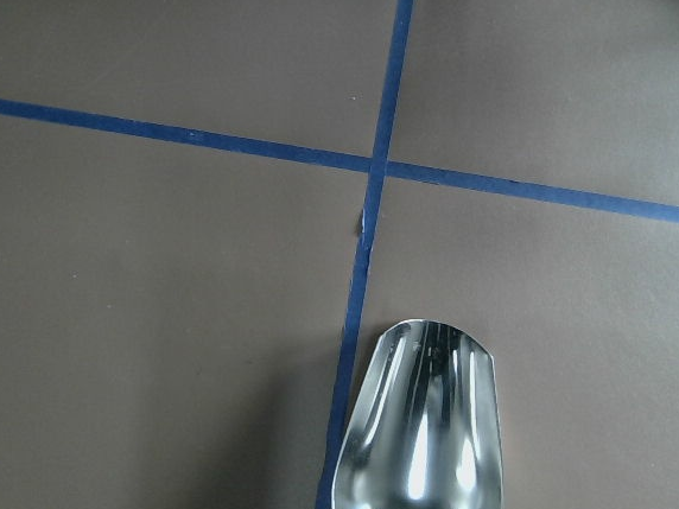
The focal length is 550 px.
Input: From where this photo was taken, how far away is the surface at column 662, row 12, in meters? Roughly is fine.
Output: 0.35 m.
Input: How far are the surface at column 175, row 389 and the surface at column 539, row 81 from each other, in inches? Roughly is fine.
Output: 12 in.
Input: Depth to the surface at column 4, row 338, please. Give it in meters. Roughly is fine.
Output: 0.35 m.
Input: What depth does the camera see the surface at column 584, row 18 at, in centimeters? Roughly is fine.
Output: 35 cm.
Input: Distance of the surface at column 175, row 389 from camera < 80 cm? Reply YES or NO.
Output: YES.
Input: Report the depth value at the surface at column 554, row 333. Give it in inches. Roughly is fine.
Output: 14 in.
